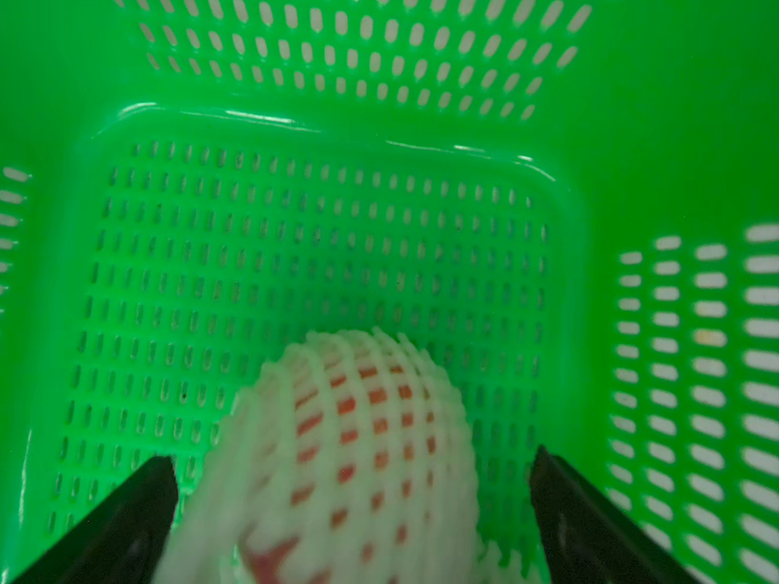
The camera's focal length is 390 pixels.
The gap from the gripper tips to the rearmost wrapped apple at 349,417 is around 1.2 centimetres.
